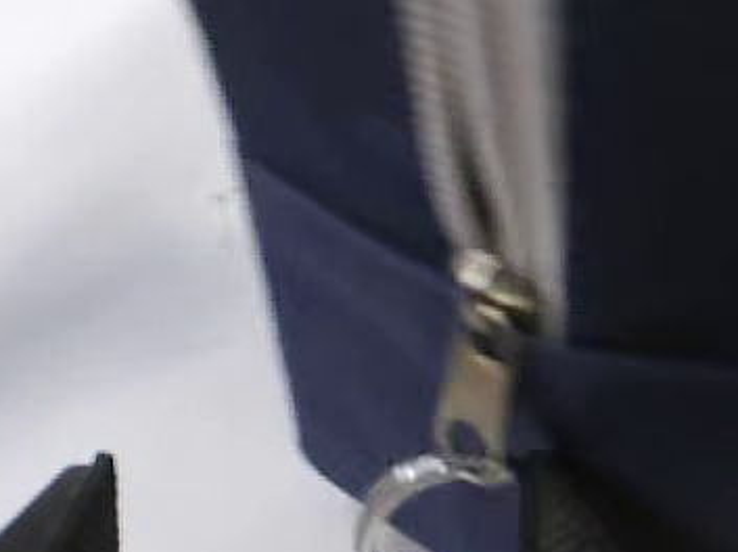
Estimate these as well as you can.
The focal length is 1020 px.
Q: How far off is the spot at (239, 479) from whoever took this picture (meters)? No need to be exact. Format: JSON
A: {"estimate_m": 0.22}
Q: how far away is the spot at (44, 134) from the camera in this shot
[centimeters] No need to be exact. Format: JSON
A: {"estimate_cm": 35}
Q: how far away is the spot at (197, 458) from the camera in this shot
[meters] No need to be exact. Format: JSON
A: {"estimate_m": 0.23}
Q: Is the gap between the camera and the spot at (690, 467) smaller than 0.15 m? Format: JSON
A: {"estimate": true}
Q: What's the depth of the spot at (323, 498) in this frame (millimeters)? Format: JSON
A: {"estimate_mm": 217}
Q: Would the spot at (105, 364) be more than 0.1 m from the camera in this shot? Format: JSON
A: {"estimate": true}
